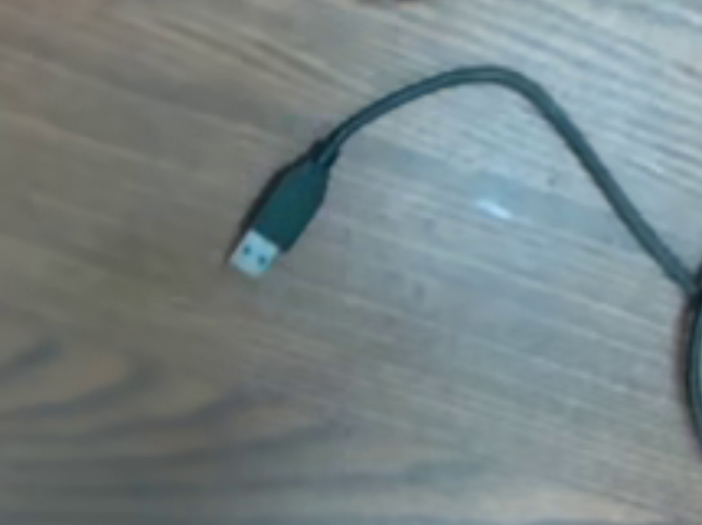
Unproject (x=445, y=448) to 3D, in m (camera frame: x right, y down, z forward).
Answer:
(0.032, 0.061, 0.348)

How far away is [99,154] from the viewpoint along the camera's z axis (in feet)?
1.120

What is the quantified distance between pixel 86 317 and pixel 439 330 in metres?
0.112

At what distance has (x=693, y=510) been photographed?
350mm

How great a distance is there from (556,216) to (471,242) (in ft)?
0.096

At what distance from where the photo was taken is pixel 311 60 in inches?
13.38

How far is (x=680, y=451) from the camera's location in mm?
348

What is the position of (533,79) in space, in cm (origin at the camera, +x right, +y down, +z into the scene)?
(5.9, -5.9, 34.0)

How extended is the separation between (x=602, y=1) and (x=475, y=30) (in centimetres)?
4.3

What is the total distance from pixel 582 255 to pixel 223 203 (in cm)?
11.7

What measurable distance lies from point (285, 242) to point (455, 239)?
5.5 cm

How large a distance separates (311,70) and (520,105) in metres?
0.068

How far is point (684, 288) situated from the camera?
344mm

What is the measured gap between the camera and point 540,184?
0.343 meters

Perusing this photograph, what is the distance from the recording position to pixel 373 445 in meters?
0.348

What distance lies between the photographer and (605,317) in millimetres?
345

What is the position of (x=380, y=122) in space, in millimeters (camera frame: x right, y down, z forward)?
(10, -45, 341)

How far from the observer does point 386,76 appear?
34.0 centimetres
